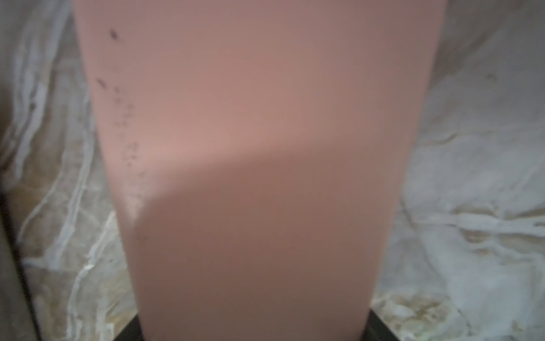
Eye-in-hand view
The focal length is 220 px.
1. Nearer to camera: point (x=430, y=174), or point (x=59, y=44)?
Point (x=59, y=44).
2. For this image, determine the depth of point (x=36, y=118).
66 mm.
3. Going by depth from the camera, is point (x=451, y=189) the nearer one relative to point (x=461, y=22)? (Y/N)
N.
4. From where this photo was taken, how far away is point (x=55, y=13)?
58 mm.
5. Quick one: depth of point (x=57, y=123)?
67 mm.
